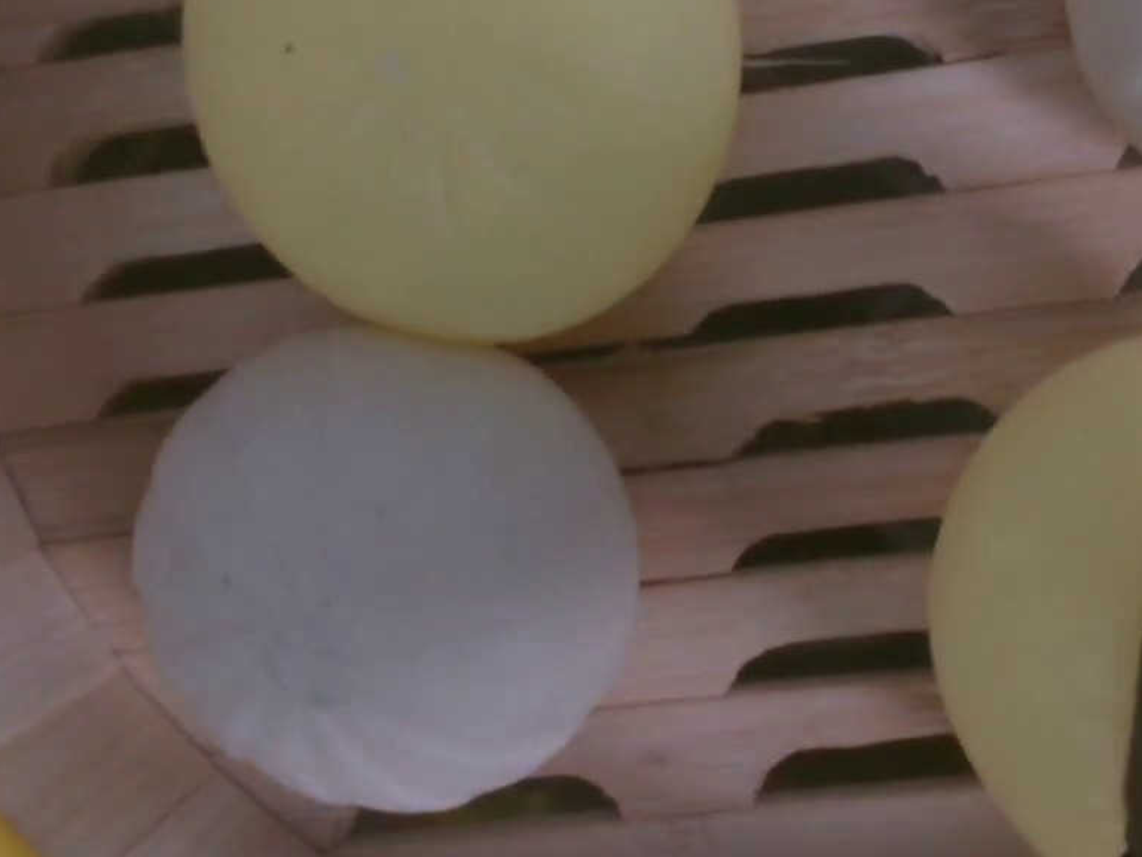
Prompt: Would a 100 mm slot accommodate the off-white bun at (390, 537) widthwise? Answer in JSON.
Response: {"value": true}

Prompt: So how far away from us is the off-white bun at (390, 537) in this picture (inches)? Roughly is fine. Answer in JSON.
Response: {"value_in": 5}

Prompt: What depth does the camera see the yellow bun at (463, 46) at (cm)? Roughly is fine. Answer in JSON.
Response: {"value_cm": 12}

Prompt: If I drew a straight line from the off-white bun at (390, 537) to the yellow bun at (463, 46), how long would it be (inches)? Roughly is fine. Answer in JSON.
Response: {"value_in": 2}

